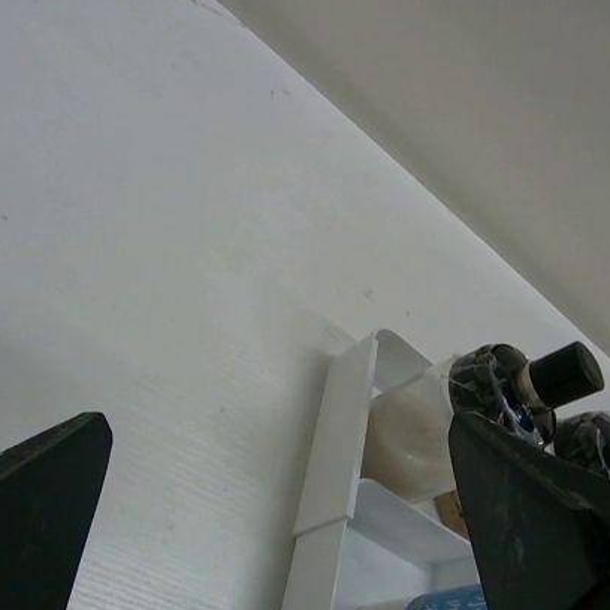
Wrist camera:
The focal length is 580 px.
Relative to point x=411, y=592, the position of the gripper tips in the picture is higher.
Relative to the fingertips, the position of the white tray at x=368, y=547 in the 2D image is lower.
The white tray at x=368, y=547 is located 19.8 cm from the end effector's fingertips.
